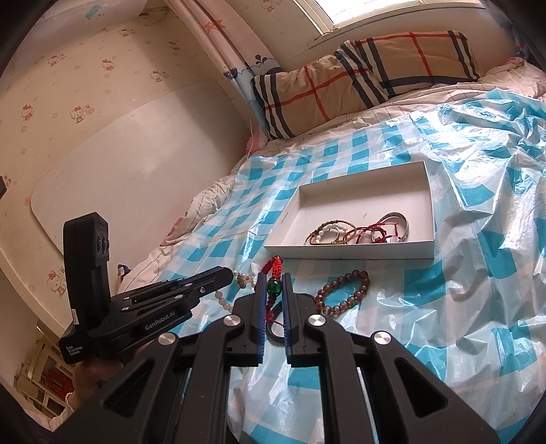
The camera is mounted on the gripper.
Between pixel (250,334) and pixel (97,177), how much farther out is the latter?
55.6 cm

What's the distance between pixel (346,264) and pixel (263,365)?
18.3 cm

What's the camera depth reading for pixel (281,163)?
83.0 cm

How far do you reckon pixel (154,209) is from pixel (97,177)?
31.5 cm

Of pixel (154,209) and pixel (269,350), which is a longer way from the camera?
pixel (154,209)

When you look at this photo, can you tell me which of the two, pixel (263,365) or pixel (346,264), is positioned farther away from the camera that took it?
pixel (346,264)

